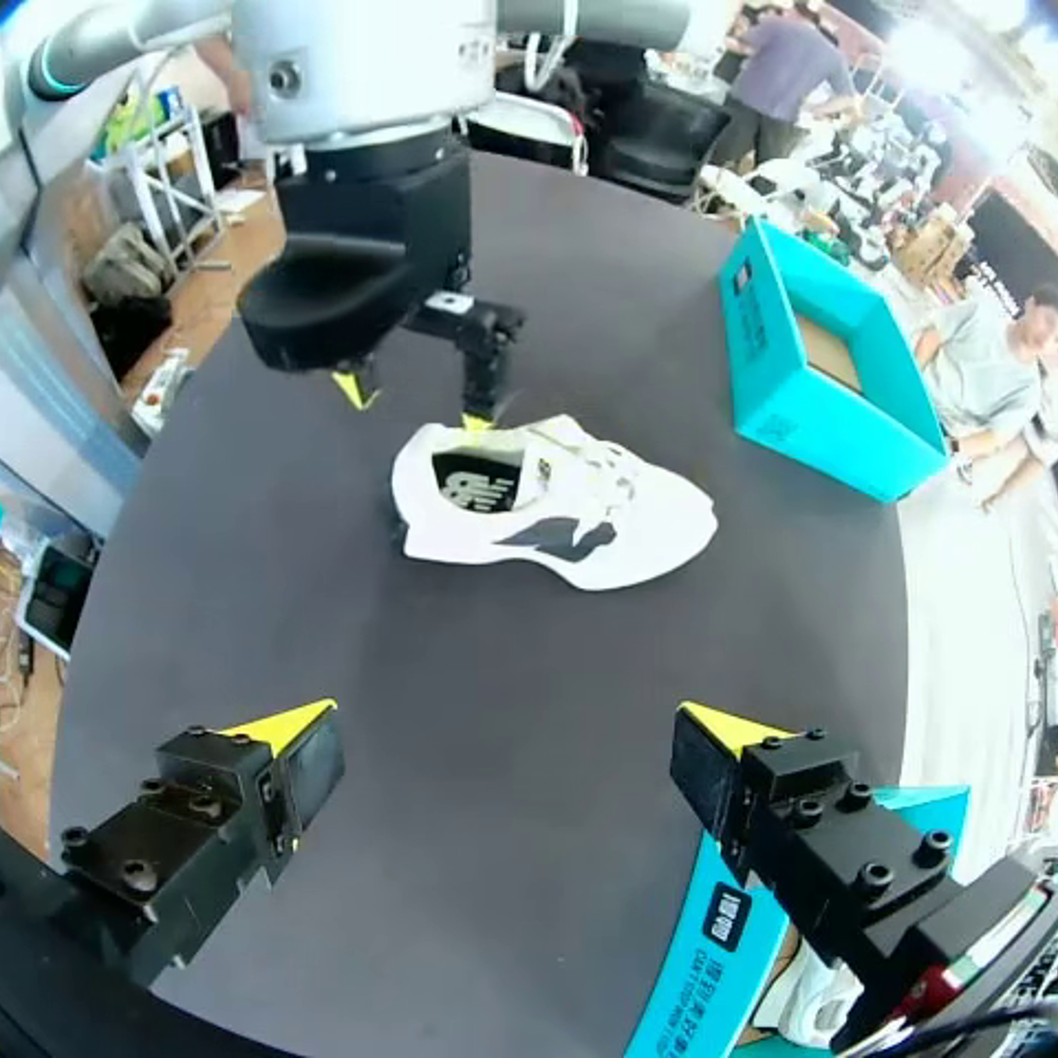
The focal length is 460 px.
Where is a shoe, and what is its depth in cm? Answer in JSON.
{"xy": [545, 494], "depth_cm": 32.8}
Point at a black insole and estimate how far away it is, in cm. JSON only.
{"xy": [474, 483], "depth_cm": 38.3}
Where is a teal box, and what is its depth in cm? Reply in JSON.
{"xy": [878, 439], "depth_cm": 42.3}
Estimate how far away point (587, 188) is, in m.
0.689
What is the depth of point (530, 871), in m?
0.318
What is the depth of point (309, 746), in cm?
8.9
